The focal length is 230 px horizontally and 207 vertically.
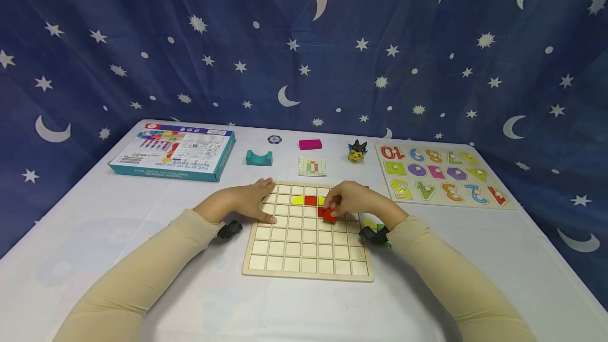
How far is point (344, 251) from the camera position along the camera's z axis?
41.4 centimetres

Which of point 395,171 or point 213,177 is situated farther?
point 395,171

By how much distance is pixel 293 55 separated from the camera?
50.3 cm

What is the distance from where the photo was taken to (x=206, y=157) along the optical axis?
1.688 ft

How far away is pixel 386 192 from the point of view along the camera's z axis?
530 millimetres

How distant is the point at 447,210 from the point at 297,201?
1.126ft

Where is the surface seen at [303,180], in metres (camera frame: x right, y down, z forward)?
(-0.001, 0.023, 0.536)

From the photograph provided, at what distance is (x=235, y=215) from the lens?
0.424 meters

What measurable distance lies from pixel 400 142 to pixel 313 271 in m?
0.496

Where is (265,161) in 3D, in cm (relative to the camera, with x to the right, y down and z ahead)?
(-9.4, -2.6, 55.3)

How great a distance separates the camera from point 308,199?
1.613ft

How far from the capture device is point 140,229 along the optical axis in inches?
16.50

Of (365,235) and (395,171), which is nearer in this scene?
(365,235)

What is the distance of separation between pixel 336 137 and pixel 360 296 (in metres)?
0.458

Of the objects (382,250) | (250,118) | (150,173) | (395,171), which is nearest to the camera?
(382,250)

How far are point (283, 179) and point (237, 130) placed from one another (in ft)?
0.797

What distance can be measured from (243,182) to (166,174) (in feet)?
0.542

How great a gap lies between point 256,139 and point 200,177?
0.652 ft

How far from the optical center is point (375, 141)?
684 mm

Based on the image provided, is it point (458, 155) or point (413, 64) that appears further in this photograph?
point (458, 155)

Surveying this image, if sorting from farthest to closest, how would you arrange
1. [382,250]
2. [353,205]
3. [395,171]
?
[395,171]
[382,250]
[353,205]

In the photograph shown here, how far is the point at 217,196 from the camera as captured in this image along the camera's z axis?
371 mm

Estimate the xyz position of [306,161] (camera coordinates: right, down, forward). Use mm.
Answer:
(7, -30, 587)
